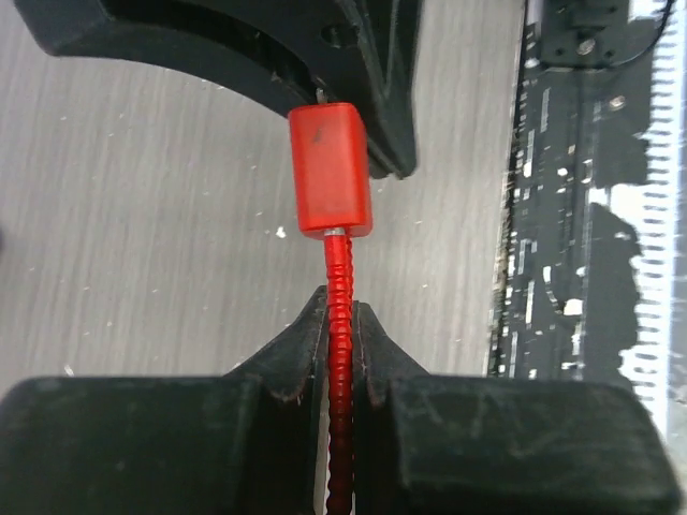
what's the gap in depth from point x=479, y=425 to point x=523, y=158 Answer: 0.331 m.
what's the gap in depth from point x=373, y=148 to point x=451, y=113 Answer: 0.232 m.
what's the gap in depth from point x=306, y=88 to point x=623, y=74 Answer: 0.240 m.
Say the depth of point x=115, y=196. Answer: 0.406 m.
What's the as-the-crow-flies distance from point x=306, y=88 to point x=479, y=425? Answer: 0.106 m.
